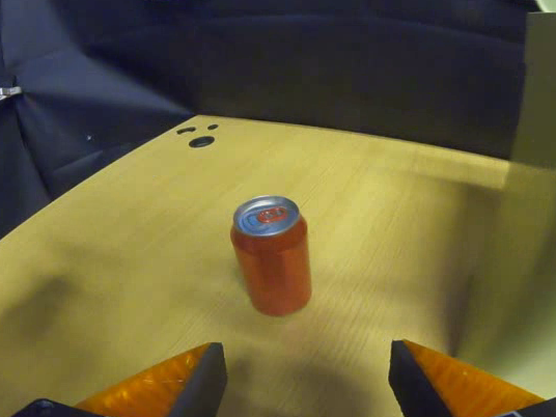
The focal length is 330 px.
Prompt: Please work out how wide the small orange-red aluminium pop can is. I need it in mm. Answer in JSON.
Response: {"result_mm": 59}

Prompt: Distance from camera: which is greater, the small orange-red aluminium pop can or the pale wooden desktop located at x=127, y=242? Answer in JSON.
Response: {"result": "pale wooden desktop"}

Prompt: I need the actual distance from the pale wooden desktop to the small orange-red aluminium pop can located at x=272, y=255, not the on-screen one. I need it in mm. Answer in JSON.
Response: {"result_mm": 280}

